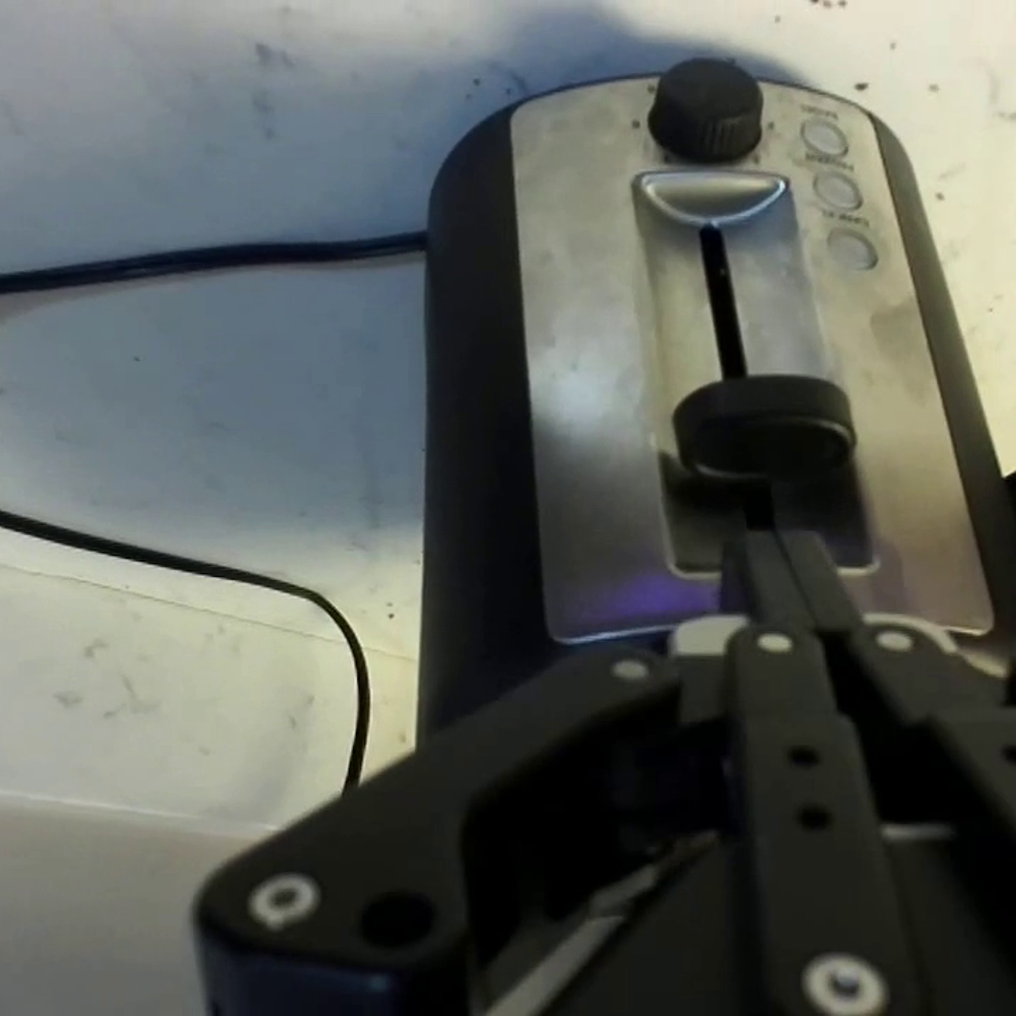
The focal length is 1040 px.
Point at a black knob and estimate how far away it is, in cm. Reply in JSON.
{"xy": [710, 96], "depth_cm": 25.4}
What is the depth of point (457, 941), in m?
0.088
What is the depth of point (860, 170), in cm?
27.0
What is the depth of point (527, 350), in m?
0.242
